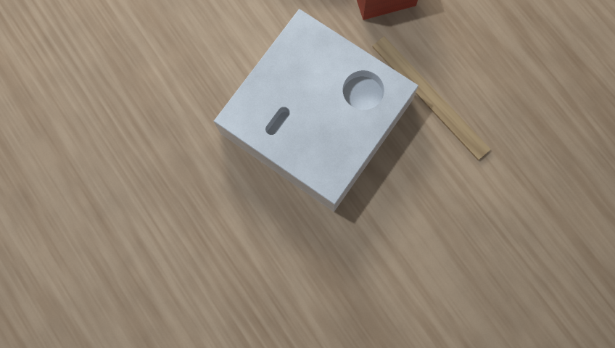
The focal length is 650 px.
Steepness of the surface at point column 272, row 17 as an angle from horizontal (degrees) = 0
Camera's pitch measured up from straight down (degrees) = 12
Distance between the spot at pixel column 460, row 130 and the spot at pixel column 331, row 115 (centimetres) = 11
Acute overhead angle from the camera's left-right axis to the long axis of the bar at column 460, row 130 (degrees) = 50
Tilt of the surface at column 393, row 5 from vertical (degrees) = 0
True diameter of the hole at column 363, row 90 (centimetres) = 3
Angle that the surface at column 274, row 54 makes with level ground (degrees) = 0
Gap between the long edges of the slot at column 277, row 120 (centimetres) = 1
